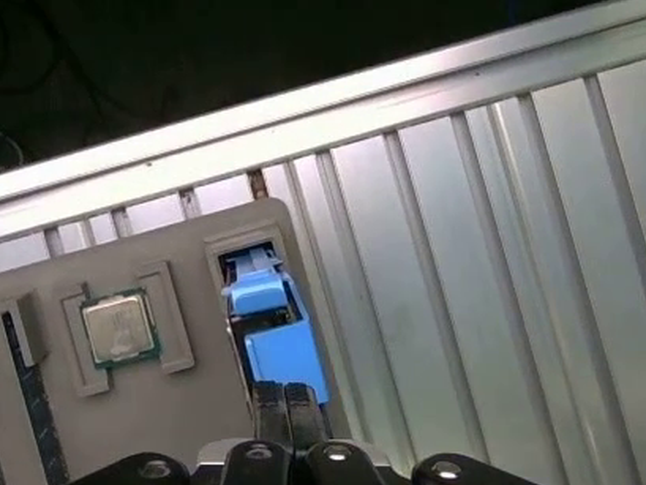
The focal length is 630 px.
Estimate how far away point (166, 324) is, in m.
0.34
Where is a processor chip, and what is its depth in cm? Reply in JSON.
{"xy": [117, 319], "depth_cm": 33.2}
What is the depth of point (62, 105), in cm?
117.9
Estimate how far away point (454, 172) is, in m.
0.35
